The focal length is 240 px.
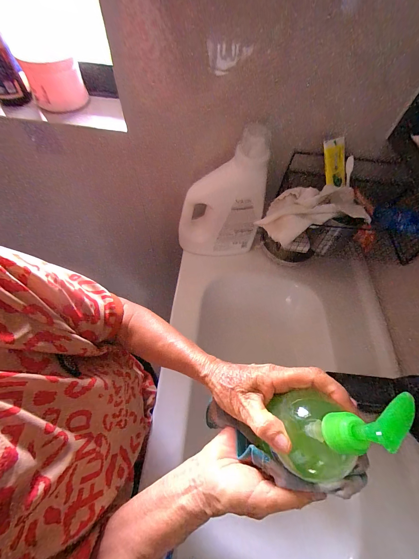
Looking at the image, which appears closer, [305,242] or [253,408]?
[253,408]

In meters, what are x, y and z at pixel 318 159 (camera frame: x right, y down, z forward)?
(0.222, -0.243, 0.483)

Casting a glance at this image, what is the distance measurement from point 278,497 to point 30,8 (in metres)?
0.812

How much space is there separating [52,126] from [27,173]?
0.131 m

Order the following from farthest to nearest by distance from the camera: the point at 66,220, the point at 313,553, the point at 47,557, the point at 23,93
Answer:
the point at 66,220, the point at 23,93, the point at 313,553, the point at 47,557

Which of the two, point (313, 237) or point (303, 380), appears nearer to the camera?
point (303, 380)

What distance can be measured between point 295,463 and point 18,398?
0.797 feet

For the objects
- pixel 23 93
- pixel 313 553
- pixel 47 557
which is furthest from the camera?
pixel 23 93

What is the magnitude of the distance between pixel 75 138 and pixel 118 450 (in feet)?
1.860

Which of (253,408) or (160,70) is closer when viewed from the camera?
(253,408)

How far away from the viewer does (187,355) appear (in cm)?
29.2

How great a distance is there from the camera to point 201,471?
0.783ft

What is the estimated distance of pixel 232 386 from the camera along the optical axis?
24.6 centimetres

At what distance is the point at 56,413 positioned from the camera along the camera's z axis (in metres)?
0.228

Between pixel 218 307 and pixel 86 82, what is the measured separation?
587 millimetres

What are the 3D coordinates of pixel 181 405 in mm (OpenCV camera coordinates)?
(-51, 232, 439)

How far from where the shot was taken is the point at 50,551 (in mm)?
197

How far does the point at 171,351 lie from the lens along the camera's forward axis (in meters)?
0.304

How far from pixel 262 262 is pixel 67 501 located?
0.510 m

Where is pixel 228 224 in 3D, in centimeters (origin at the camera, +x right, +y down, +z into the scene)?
(4.2, -12.1, 52.5)

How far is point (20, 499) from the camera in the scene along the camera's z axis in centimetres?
17.6

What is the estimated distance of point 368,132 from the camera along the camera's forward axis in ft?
1.432

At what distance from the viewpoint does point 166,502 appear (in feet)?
0.796
